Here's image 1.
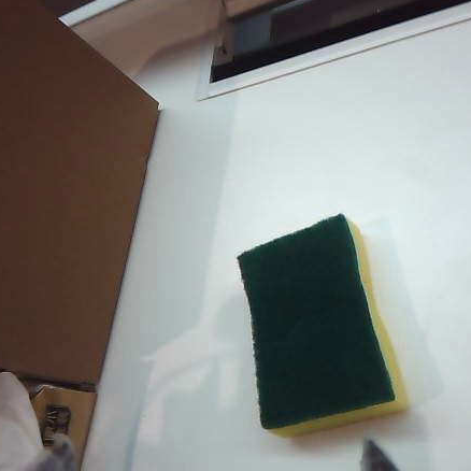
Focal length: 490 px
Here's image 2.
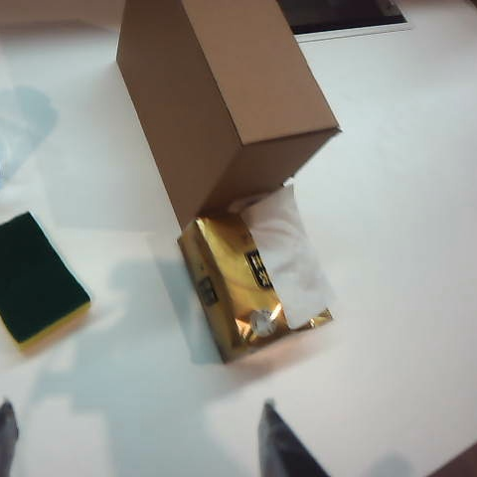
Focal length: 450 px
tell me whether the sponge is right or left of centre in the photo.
left

